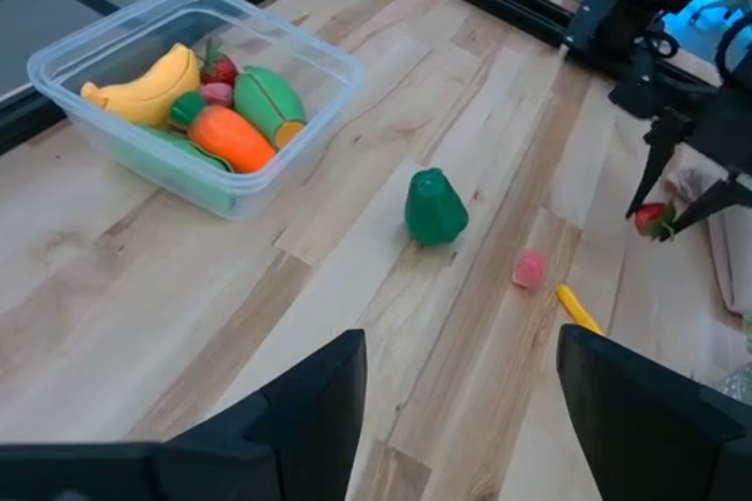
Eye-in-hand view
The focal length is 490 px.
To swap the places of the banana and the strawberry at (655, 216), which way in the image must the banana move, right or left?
right
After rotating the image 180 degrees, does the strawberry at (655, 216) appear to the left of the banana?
yes
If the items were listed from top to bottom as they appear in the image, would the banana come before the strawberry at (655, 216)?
yes
